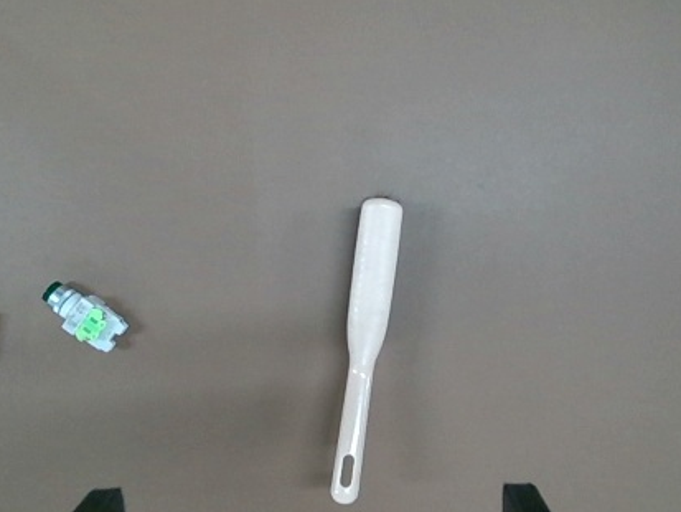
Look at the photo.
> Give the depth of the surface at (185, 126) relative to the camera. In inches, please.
25.2
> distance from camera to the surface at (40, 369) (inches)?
25.8
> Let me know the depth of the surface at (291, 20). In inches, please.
24.9
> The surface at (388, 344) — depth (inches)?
25.0
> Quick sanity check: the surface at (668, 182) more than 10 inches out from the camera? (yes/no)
Yes
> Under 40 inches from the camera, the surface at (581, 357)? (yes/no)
Yes
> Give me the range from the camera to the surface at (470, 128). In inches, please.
24.7
